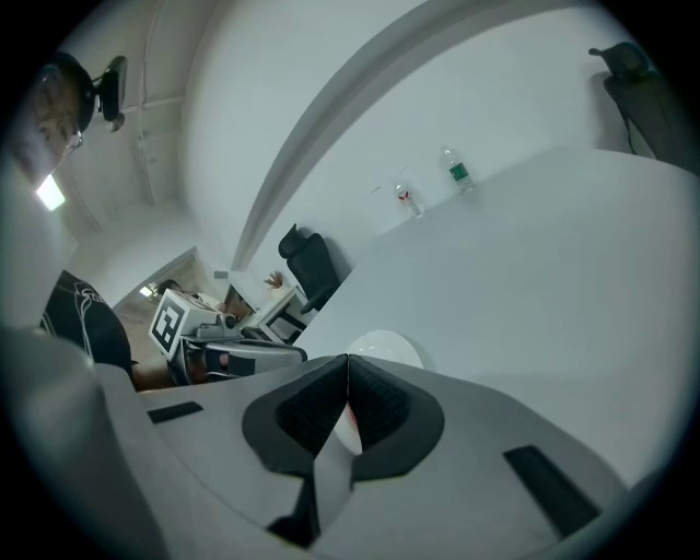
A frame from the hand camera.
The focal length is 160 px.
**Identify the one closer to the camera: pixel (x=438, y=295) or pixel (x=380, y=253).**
pixel (x=438, y=295)

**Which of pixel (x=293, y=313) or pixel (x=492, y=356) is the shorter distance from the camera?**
pixel (x=492, y=356)

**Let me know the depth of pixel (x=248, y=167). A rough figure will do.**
875 millimetres

